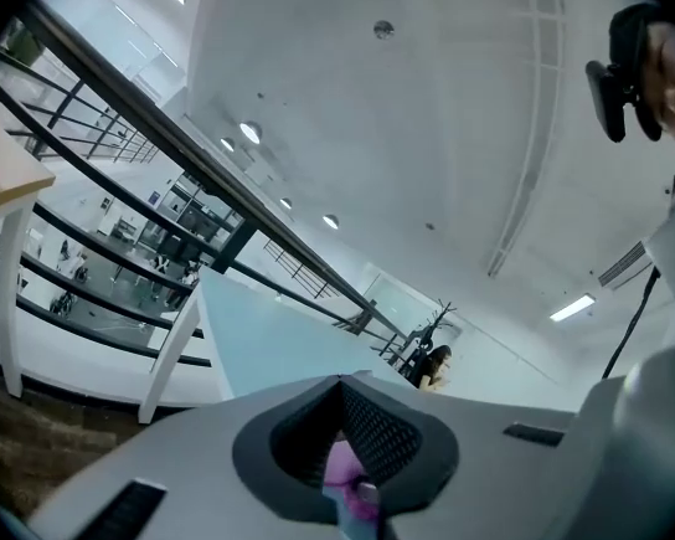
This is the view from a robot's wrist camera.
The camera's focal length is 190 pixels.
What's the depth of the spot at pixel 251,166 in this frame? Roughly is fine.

roughly 5.3 m

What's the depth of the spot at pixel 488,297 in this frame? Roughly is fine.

roughly 3.8 m

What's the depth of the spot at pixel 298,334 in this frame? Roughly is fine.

roughly 0.6 m

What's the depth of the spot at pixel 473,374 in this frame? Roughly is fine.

roughly 3.5 m

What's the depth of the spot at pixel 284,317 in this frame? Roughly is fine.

roughly 0.7 m

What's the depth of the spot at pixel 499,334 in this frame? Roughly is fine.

roughly 3.4 m

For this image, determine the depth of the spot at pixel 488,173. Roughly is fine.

roughly 2.1 m

